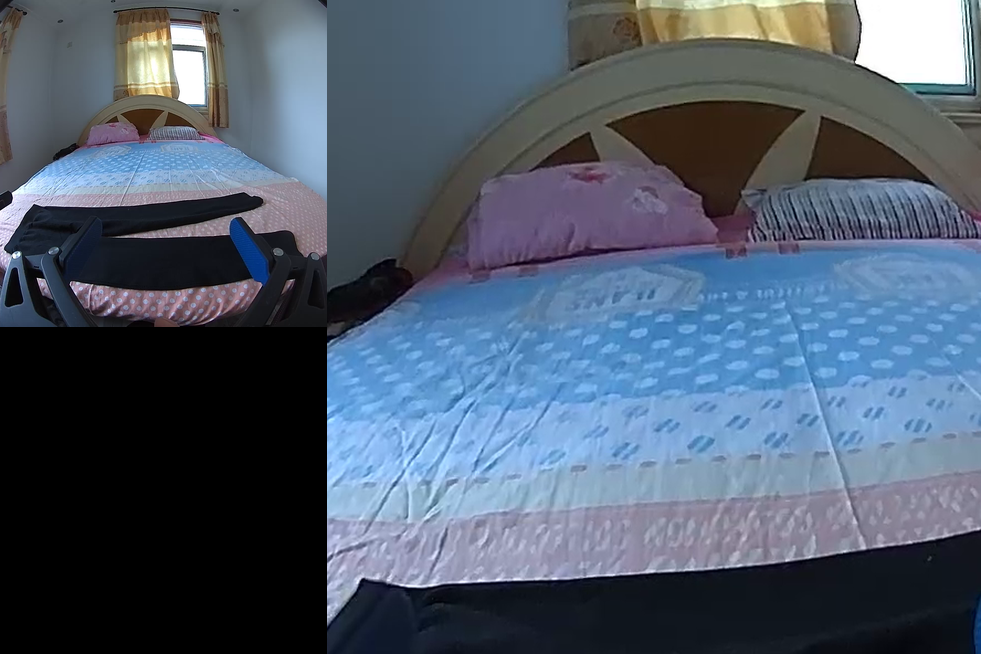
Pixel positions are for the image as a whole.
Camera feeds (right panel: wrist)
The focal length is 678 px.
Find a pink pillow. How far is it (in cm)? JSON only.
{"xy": [589, 216], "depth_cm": 154.2}
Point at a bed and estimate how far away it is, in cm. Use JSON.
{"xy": [711, 392], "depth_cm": 78.5}
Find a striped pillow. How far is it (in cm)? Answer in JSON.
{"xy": [866, 210], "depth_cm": 165.3}
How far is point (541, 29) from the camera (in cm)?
179.2
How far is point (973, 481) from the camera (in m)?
0.559
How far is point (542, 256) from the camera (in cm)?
154.1
